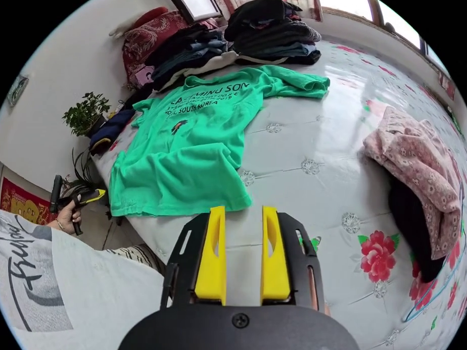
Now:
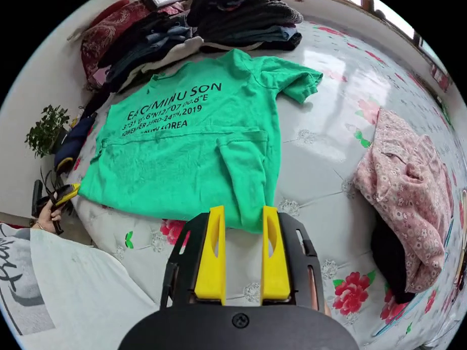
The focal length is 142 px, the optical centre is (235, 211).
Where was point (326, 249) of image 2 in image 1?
[346, 203]
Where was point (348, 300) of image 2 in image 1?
[376, 263]
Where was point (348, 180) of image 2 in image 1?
[359, 151]
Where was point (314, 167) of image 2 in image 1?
[329, 140]
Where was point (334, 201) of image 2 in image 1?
[348, 165]
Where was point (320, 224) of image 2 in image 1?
[338, 180]
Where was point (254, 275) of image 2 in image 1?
hidden
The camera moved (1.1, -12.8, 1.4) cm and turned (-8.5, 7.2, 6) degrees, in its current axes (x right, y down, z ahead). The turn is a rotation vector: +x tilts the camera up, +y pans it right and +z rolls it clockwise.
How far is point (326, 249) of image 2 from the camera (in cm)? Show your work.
Match in image 1: (346, 203)
Lens distortion: too large to triangulate
Depth ≈ 20.4 cm
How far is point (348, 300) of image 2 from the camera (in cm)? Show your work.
Match in image 1: (376, 263)
Lens distortion: too large to triangulate
Depth ≈ 18.2 cm
